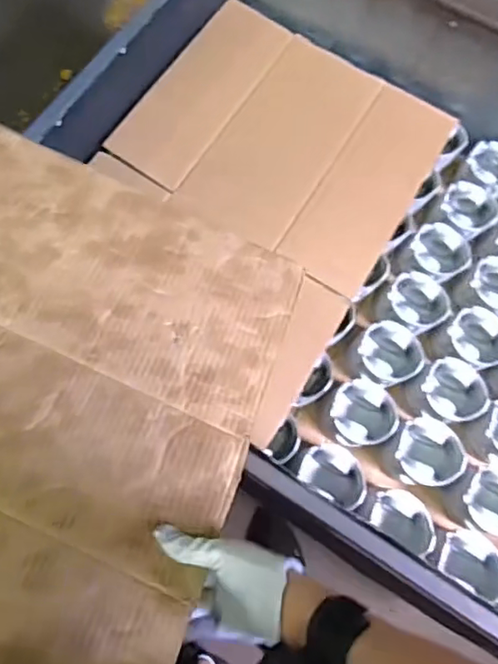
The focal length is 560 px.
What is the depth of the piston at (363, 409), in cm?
85.3
